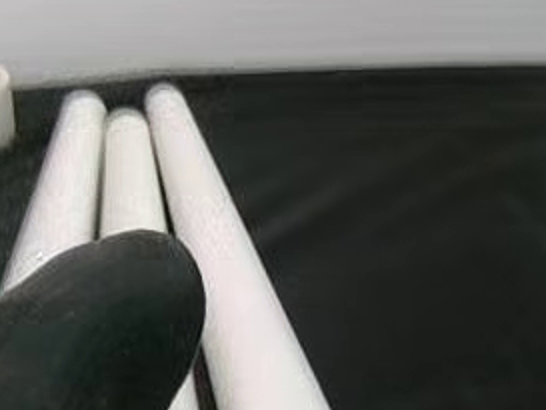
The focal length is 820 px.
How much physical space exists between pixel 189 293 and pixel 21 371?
29mm

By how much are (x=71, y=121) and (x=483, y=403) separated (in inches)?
11.07

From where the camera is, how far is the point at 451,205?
1.417 ft

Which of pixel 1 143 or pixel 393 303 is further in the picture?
pixel 1 143

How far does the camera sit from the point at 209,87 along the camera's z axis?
55.3 centimetres

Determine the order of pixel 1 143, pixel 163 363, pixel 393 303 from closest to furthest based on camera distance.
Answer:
pixel 163 363, pixel 393 303, pixel 1 143

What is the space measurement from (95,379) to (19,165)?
39.7 cm

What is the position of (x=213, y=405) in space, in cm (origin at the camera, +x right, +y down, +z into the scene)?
(-2.0, 6.9, 28.0)

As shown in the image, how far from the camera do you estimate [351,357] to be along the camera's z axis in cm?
31.1

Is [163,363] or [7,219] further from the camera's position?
[7,219]

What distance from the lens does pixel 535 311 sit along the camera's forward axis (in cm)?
34.2

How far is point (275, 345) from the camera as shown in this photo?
11.01 inches

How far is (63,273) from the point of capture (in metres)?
0.08

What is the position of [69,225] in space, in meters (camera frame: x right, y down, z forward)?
(-0.085, 0.009, 0.358)

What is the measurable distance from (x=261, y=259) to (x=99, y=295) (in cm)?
29.9

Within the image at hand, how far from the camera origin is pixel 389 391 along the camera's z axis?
29.3 cm

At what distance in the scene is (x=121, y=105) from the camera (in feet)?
1.69

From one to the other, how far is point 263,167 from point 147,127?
71 millimetres

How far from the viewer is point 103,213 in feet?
1.27

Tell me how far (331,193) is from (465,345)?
14.2 centimetres

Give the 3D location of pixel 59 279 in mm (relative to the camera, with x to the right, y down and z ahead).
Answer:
(-21, 7, 82)

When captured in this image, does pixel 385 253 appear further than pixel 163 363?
Yes

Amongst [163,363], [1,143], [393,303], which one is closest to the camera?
[163,363]
